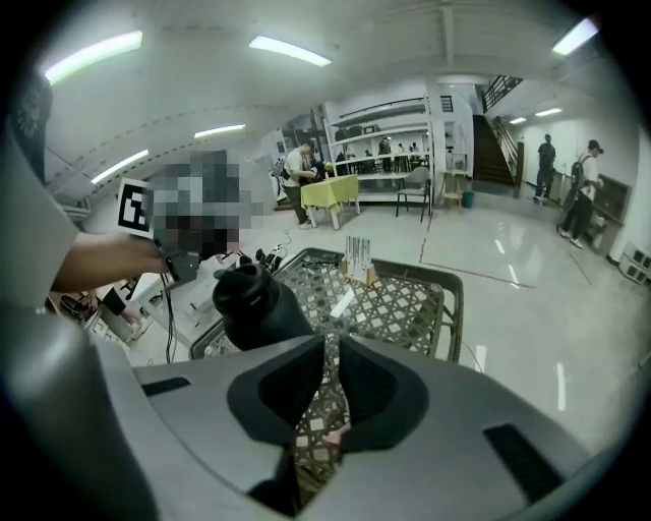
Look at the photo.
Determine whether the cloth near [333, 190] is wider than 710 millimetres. No
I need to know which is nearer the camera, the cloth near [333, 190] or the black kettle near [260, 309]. The black kettle.
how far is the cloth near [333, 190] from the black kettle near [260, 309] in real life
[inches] Straight line: 84.8 inches.
